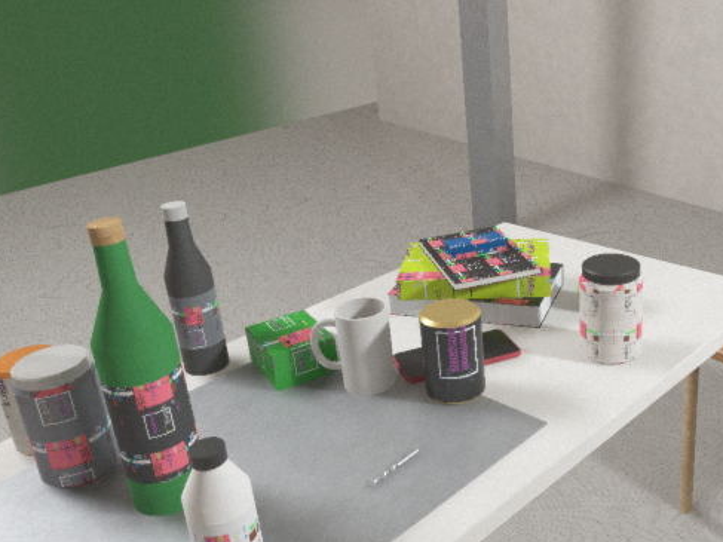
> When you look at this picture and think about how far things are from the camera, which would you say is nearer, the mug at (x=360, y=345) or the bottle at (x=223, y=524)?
The bottle
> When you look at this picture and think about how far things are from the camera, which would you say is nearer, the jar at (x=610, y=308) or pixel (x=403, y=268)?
The jar at (x=610, y=308)
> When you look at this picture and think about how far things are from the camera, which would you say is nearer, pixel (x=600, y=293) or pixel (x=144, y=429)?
Pixel (x=144, y=429)
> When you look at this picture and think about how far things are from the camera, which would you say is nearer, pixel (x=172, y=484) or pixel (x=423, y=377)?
Pixel (x=172, y=484)
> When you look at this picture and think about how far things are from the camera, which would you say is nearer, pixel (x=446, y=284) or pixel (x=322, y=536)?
Pixel (x=322, y=536)
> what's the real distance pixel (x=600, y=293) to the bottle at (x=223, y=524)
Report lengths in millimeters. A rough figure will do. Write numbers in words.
Five hundred twenty-five millimetres
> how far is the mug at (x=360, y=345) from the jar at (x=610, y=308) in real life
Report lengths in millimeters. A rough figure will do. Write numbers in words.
Three hundred eleven millimetres
